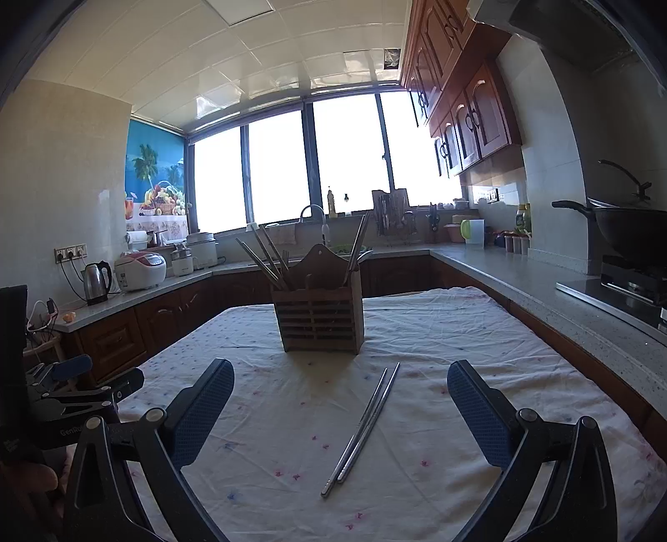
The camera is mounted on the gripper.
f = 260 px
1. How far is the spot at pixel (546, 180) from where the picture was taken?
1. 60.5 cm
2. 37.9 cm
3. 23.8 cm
1. 60.5 cm
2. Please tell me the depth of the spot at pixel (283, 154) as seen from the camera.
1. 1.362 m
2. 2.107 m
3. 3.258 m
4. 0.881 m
2. 2.107 m
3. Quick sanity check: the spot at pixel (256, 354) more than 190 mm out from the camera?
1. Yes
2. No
1. Yes
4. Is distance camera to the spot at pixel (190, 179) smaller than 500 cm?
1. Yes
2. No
1. Yes
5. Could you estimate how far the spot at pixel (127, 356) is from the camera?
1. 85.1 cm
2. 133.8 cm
1. 85.1 cm
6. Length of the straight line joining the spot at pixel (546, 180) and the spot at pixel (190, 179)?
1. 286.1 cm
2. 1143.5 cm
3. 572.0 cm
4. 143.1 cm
1. 286.1 cm
